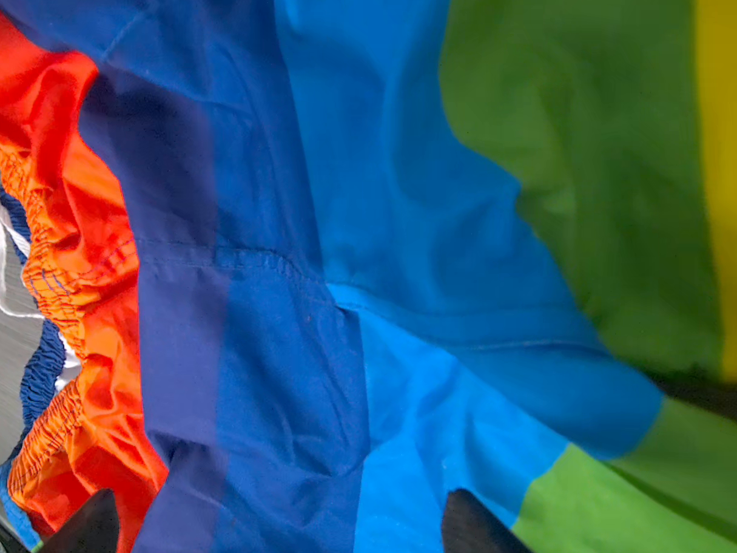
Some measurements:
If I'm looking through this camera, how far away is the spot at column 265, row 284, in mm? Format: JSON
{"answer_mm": 142}
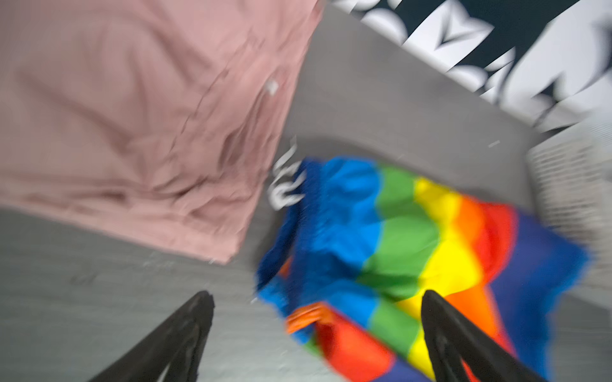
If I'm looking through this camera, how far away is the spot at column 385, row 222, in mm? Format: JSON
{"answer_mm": 208}
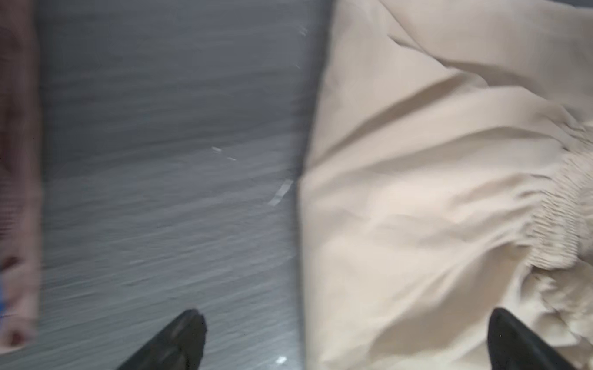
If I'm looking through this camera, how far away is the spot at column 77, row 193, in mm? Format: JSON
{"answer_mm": 224}
